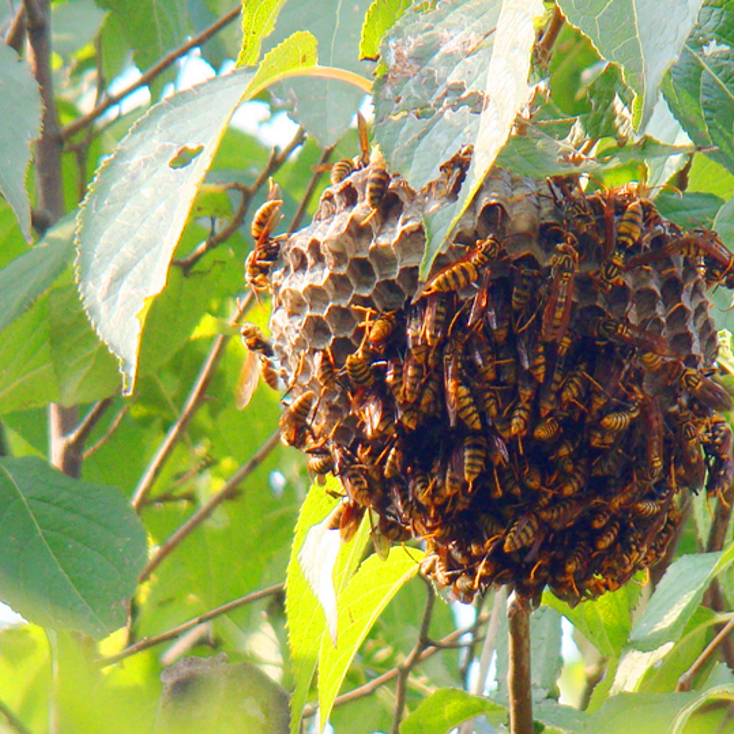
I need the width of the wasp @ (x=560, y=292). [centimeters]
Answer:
0.5 centimeters
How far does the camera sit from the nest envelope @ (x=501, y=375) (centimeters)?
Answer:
32.9 centimeters
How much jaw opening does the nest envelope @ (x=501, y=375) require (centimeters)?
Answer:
11.0 centimeters
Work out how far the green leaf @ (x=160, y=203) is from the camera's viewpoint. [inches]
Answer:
12.5 inches
